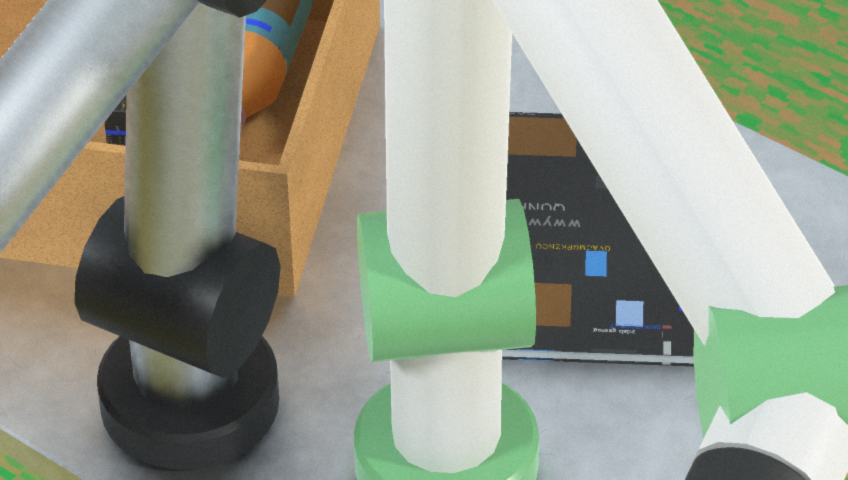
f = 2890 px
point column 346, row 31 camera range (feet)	7
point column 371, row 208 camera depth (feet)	7
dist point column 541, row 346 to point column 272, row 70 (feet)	1
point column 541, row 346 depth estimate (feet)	7
